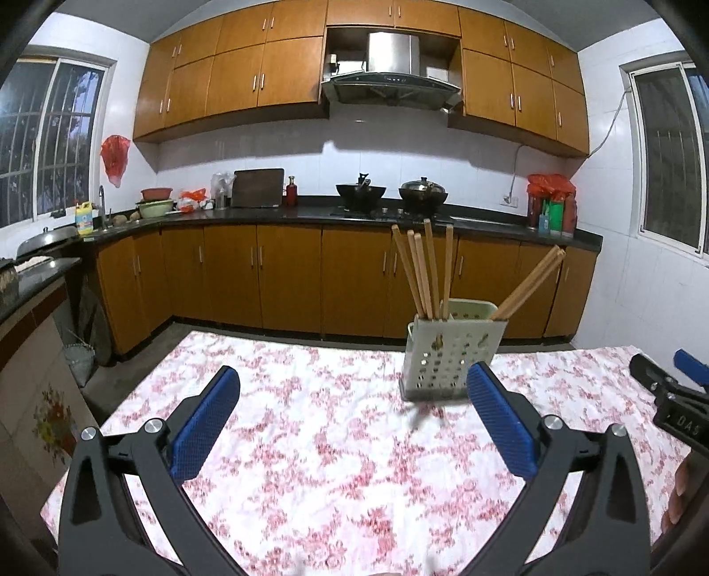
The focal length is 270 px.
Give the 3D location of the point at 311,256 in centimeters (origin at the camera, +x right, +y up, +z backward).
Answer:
(-24.0, 17.8, -153.2)

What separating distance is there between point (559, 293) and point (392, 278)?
1211 millimetres

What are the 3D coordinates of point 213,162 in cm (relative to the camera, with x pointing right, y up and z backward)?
(-117.2, 104.9, -190.2)

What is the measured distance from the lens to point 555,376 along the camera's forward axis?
42.3 cm

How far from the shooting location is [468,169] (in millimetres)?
1834

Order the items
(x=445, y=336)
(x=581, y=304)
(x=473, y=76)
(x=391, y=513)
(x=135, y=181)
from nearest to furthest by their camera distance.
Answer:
(x=391, y=513) → (x=445, y=336) → (x=473, y=76) → (x=581, y=304) → (x=135, y=181)

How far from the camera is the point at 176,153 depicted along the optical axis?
1.88m

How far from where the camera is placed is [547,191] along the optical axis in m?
1.62

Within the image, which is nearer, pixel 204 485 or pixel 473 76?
pixel 204 485

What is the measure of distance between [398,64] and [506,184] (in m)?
1.24

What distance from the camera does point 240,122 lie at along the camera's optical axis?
5.662 feet

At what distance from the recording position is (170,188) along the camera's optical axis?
1.85m

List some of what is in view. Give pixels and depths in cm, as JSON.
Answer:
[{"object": "floral tablecloth", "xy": [310, 443], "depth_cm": 30.4}, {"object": "pale perforated utensil holder", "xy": [446, 354], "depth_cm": 35.5}]

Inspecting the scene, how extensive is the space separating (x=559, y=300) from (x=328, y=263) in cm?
161.3

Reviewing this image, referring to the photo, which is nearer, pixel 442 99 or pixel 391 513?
pixel 391 513

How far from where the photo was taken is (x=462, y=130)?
5.696ft

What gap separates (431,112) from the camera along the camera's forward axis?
5.610 ft

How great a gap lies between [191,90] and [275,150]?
2.899ft
